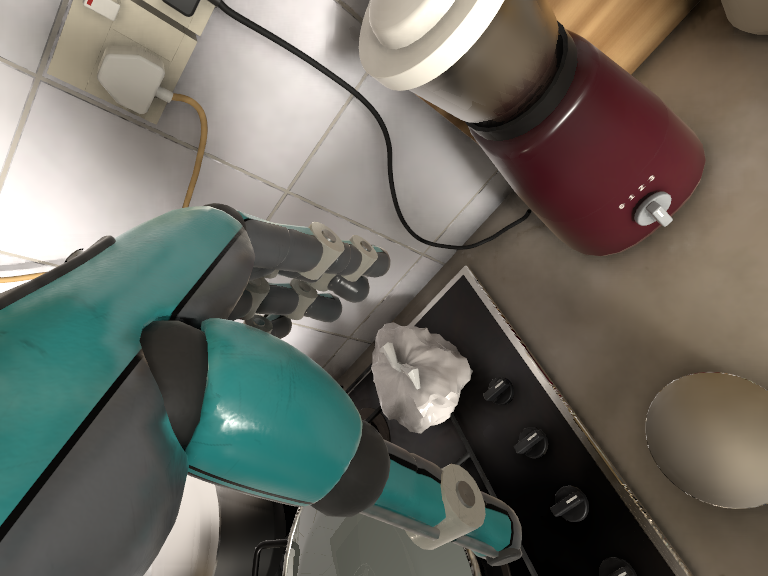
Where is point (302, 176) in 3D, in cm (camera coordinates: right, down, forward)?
(-9.7, -13.3, 55.0)

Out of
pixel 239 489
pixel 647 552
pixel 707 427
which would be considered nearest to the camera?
pixel 239 489

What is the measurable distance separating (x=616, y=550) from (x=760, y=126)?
0.461 m

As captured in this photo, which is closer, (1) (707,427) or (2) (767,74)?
(1) (707,427)

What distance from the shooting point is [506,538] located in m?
0.084

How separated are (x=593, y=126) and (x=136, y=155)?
44.1 centimetres

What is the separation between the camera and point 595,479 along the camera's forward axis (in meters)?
0.496

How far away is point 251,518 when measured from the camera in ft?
2.411

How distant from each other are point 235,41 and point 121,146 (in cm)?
15.3

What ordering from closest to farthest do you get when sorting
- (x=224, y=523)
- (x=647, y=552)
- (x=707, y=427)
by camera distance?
(x=707, y=427) → (x=647, y=552) → (x=224, y=523)

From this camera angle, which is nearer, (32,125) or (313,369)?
(313,369)

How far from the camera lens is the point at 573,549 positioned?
1.620 feet

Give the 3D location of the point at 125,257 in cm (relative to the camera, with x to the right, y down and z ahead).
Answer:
(-3.5, -0.4, 6.2)

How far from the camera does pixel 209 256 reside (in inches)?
2.79

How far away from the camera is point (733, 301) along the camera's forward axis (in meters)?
0.457

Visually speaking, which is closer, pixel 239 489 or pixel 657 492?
pixel 239 489

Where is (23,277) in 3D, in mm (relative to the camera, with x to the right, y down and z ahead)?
(-374, -11, 478)

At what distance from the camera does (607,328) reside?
0.538m

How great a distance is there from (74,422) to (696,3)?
0.745 meters

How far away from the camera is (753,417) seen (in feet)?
1.253

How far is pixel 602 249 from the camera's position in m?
0.539

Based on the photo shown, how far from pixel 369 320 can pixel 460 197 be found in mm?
260

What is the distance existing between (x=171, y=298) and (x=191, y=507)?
813 millimetres
